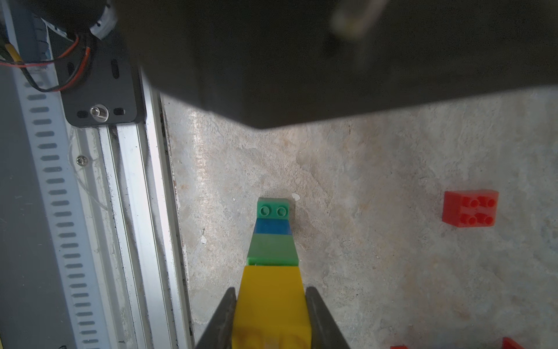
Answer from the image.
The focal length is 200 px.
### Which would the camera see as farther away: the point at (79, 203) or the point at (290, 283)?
point at (79, 203)

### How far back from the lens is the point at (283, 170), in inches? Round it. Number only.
8

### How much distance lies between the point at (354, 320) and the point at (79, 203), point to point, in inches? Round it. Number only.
13

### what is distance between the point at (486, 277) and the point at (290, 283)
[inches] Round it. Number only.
11

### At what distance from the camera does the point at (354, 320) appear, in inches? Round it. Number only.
9

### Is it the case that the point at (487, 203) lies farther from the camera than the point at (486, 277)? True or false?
False

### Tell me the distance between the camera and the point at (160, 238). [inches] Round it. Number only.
9

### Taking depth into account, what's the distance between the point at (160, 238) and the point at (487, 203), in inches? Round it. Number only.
13

